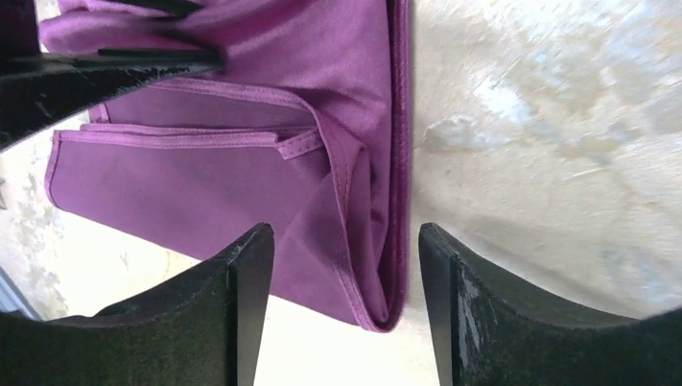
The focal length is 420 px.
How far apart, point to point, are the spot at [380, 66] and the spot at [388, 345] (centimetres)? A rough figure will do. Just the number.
13

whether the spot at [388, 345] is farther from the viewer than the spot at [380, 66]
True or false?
True

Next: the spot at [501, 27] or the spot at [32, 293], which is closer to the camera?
spot at [501, 27]

